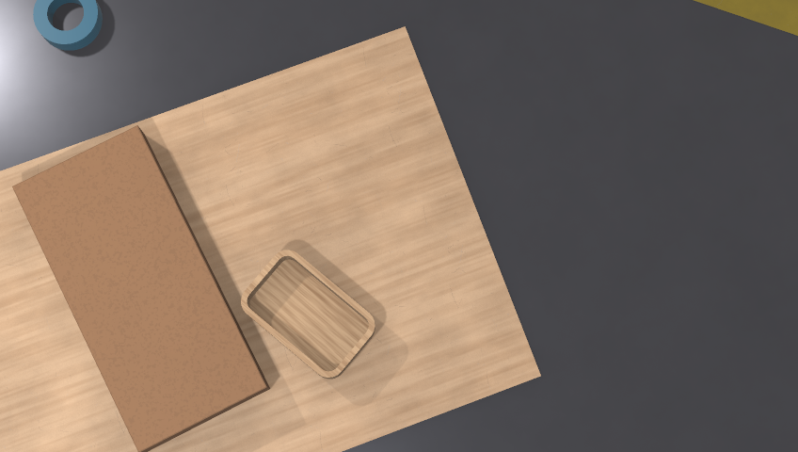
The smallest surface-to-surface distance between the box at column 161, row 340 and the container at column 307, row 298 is 0.4 in.
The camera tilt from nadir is 9 degrees.
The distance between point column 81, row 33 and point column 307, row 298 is 11.9 in.
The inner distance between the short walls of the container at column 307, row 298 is 3.7 in.
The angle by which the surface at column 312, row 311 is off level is 0 degrees.
